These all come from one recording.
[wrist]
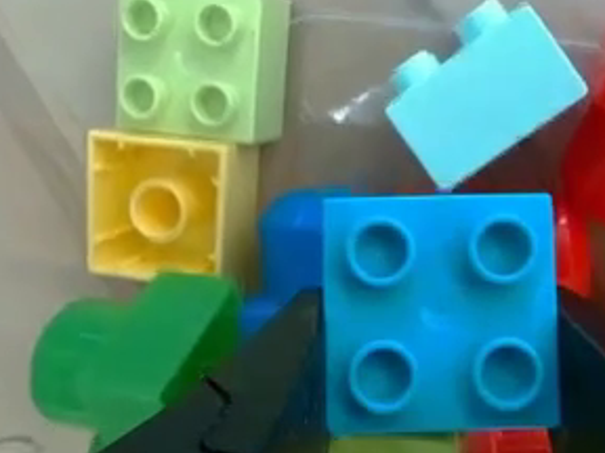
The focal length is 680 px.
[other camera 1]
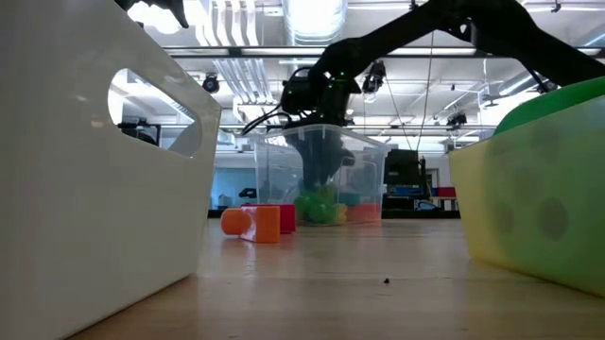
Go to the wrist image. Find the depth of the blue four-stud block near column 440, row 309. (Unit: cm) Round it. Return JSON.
{"value_cm": 9}

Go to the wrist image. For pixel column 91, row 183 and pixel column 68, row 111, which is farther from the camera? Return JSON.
{"value": "pixel column 68, row 111"}

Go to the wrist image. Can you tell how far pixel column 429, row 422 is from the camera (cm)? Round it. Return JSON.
{"value_cm": 9}

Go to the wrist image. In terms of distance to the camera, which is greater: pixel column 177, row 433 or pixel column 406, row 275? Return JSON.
{"value": "pixel column 406, row 275"}

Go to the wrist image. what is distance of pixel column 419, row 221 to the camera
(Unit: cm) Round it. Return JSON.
{"value_cm": 9}

